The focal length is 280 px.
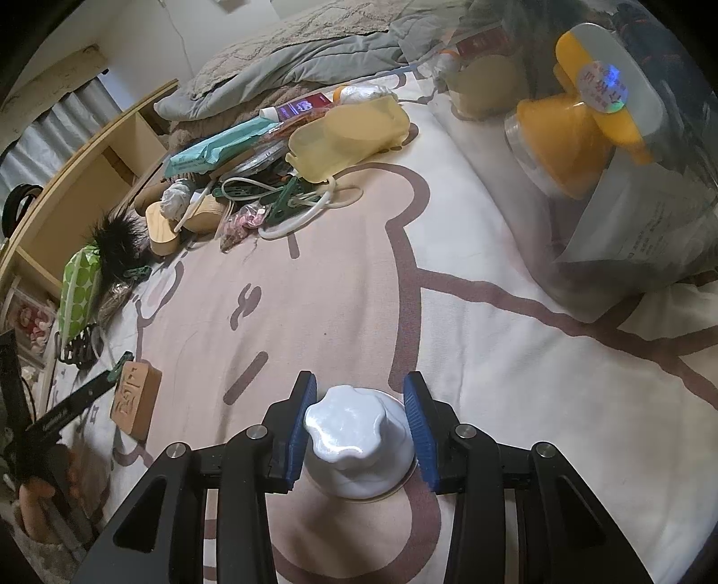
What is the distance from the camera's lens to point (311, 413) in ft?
0.301

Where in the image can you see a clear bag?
[597, 117]

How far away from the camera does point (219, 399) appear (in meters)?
0.145

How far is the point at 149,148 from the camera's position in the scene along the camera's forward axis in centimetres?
72.7

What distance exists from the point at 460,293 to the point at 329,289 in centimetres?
7.4

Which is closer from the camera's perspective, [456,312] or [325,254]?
[456,312]

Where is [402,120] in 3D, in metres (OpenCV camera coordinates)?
(0.039, -0.178, 0.215)

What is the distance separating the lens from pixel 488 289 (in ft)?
0.419

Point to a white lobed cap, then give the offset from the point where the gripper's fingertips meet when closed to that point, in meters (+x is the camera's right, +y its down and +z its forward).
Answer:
(348, 422), offset (-0.006, 0.002, -0.039)

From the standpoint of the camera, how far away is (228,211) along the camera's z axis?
0.240 m

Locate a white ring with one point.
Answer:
(298, 220)

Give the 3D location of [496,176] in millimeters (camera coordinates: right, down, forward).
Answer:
(84, -83, 144)

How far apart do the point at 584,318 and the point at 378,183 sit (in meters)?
0.175

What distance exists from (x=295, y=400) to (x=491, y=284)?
106 millimetres

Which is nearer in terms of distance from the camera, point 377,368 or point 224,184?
point 377,368

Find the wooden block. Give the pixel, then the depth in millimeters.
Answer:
(135, 400), 155 millimeters

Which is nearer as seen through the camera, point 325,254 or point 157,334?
point 325,254

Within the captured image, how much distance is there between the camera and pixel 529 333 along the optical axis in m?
0.110

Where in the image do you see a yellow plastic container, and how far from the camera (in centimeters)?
[350,130], 21.0 centimeters

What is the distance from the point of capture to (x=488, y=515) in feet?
0.145

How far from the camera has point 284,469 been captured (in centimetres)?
6.3

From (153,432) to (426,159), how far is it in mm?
309
